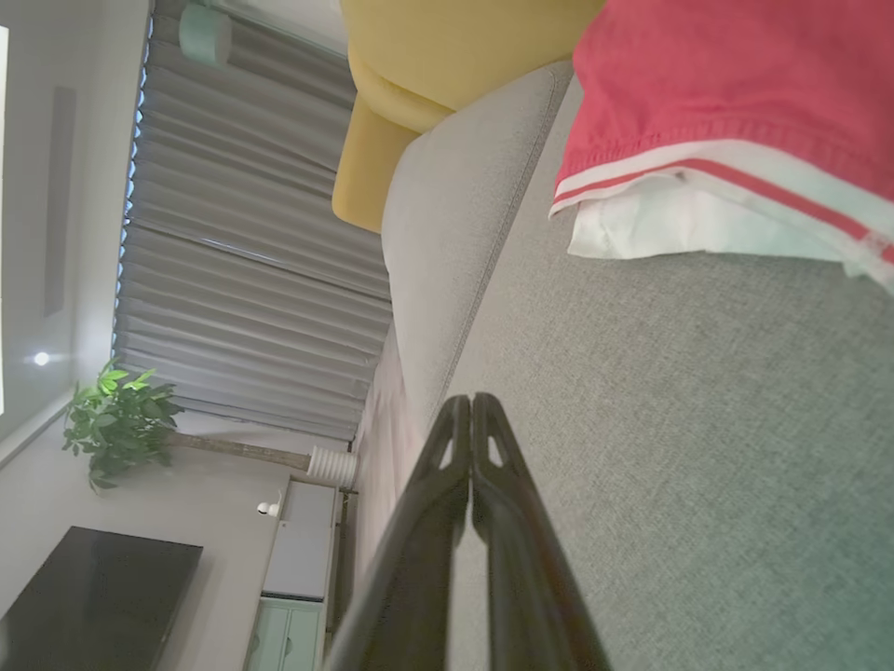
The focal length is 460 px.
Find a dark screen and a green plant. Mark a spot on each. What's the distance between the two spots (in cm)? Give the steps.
Dark screen: at (92, 595), depth ≈ 223.0 cm
Green plant: at (115, 419), depth ≈ 292.6 cm
Offset across the image ≈ 90.5 cm
Depth offset = 292.6 - 223.0 = 69.6 cm
Total distance = √(offset across the image² + depth offset²) = √(90.5² + 69.6²) = 114.2 cm
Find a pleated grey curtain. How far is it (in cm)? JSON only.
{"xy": [242, 242], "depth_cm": 341.2}
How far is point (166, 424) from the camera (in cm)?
318.5
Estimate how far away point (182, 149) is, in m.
3.089
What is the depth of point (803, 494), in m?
0.119
